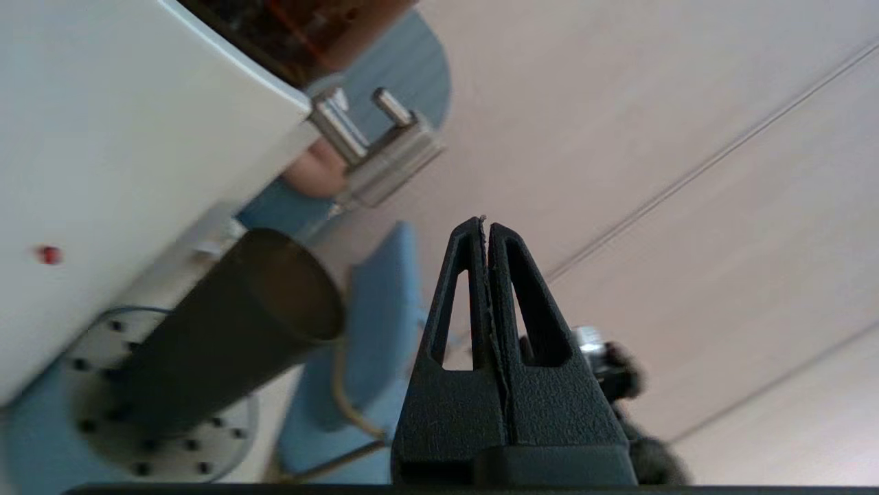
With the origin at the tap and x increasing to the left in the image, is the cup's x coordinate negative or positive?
positive
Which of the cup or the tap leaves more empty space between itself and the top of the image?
the cup
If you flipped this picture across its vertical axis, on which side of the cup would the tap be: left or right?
left
